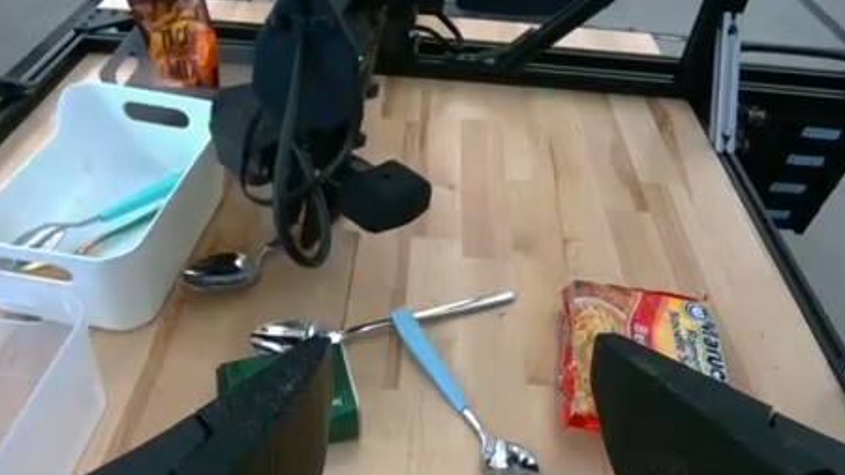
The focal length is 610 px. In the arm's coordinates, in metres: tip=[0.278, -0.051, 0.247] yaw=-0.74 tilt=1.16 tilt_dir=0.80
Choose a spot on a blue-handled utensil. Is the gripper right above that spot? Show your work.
Blue-handled utensil: at (502, 455)
Where the gripper would land: below the image
Error right in the image ~ 0.063 m
Error up in the image ~ 0.119 m
Image right, in the arm's axes = (cos(yaw), sin(yaw)) = (cos(-0.74), sin(-0.74)) = (0.738, -0.674)
Image up, in the arm's axes = (-sin(yaw), cos(yaw)) = (0.674, 0.738)
Move = error right * image right + error up * image up = 0.063 * (0.738, -0.674) + 0.119 * (0.674, 0.738) = (0.127, 0.045) m
Goal = tip + move = (0.278, -0.051) + (0.127, 0.045) = (0.405, -0.006) m
Distance to move = sqrt(0.127**2 + 0.045**2) = 0.135 m
Lined up (within 0.02 m)? 0.135 >= 0.02, so no
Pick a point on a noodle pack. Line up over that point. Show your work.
Noodle pack: at (663, 320)
Where the gripper would land: below the image
Error right in the image ~ 0.182 m
Error up in the image ~ 0.208 m
Image right, in the arm's axes = (cos(yaw), sin(yaw)) = (cos(-0.74), sin(-0.74)) = (0.738, -0.674)
Image up, in the arm's axes = (-sin(yaw), cos(yaw)) = (0.674, 0.738)
Move = error right * image right + error up * image up = 0.182 * (0.738, -0.674) + 0.208 * (0.674, 0.738) = (0.275, 0.031) m
Goal = tip + move = (0.278, -0.051) + (0.275, 0.031) = (0.553, -0.020) m
Distance to move = sqrt(0.275**2 + 0.031**2) = 0.277 m
Lined up before the move (within 0.02 m)? 0.277 >= 0.02, so no
